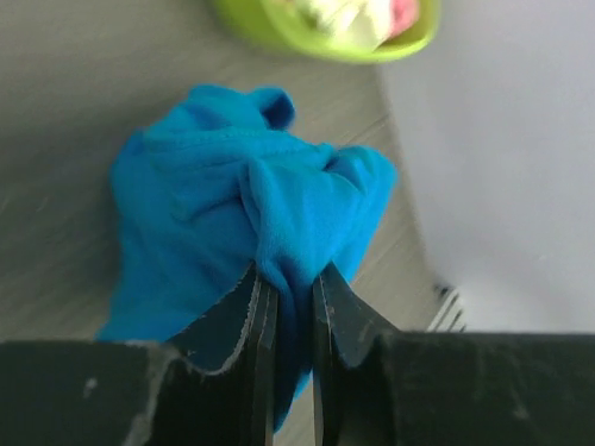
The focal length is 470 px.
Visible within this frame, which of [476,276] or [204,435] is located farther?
[476,276]

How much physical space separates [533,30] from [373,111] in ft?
0.628

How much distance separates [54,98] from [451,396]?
311 mm

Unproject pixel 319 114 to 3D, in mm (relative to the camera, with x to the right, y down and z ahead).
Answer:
(23, -111, 476)

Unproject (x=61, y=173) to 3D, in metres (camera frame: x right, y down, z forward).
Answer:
(-0.146, -0.031, 0.288)

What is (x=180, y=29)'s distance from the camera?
0.350 m

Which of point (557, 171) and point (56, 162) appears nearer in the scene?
point (56, 162)

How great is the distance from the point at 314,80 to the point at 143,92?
0.197 m

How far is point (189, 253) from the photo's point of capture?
6.80 inches

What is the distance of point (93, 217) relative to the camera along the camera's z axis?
30.3 centimetres

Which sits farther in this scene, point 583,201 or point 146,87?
point 583,201

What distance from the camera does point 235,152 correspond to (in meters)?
0.171

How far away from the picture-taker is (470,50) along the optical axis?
53.5cm

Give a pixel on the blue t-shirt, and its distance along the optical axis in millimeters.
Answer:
(220, 215), 166 millimeters

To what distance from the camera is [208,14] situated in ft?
1.210

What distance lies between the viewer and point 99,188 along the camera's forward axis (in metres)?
0.306

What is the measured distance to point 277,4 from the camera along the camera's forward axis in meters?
0.317

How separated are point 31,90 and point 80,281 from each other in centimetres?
12.0
